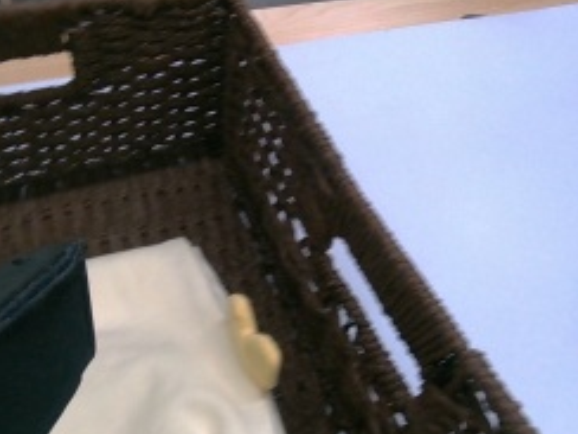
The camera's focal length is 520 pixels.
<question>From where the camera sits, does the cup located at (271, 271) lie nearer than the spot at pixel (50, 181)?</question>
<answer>I can't see the cup here.</answer>
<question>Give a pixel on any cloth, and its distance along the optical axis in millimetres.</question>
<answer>(164, 413), 196 millimetres</answer>
